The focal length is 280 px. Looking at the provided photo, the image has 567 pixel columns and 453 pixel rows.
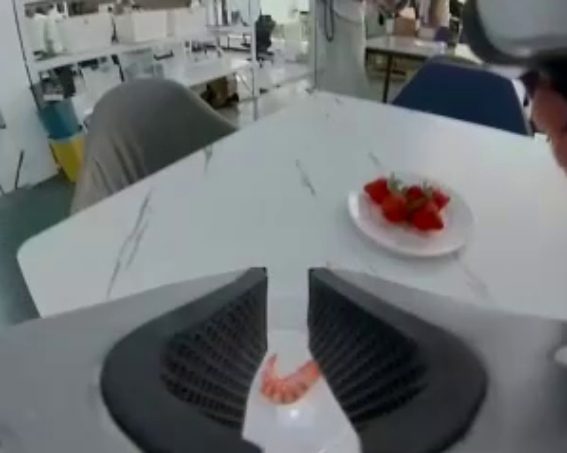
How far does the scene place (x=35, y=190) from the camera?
1.53 m

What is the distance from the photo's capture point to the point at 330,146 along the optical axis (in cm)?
45.8

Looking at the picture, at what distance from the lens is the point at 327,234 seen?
32.0 centimetres

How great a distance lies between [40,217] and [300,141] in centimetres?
165.1

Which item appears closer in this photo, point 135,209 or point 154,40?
point 135,209

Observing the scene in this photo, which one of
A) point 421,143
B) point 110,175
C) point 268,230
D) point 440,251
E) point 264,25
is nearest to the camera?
point 440,251

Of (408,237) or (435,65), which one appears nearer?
(408,237)

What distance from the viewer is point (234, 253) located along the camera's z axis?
304 millimetres

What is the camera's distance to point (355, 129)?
1.651ft

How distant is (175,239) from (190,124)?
0.49 metres

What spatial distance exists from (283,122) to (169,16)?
1989 millimetres

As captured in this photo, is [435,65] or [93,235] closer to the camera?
[93,235]

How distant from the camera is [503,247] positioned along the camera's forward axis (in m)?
0.29

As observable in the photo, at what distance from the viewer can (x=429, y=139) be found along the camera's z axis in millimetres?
471

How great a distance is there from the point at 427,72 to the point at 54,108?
6.059 ft

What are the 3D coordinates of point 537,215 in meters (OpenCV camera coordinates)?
(0.335, 0.008, 0.314)

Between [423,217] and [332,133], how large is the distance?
0.26m

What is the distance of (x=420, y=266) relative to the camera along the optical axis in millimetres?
282

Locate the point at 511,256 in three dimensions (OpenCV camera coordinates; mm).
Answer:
(246, 49, 276)

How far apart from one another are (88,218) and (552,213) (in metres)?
0.61

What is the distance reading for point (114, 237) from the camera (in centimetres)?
31.2

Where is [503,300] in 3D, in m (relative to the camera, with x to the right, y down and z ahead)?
(0.204, 0.083, 0.243)

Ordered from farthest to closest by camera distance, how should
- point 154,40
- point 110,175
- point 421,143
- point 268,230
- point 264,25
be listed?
1. point 264,25
2. point 154,40
3. point 110,175
4. point 421,143
5. point 268,230
